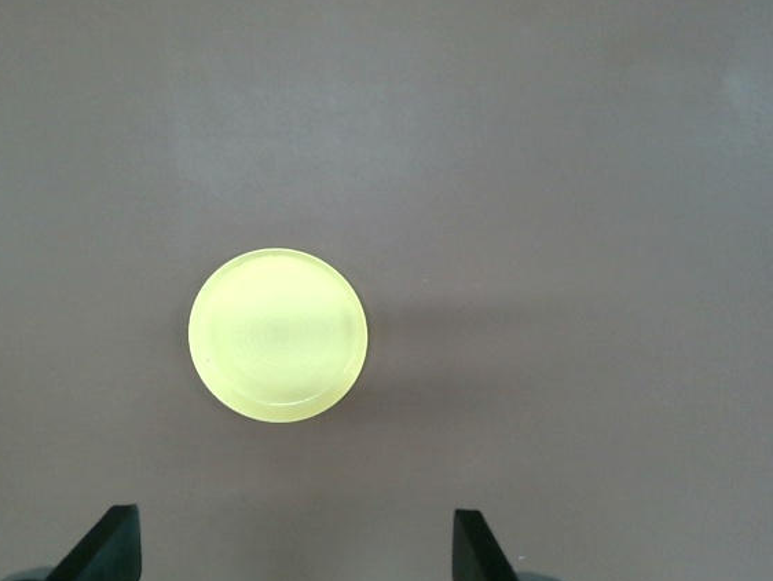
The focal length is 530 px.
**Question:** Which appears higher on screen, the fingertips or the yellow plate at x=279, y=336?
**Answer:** The yellow plate at x=279, y=336.

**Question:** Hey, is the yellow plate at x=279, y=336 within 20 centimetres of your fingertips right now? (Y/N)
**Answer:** N.

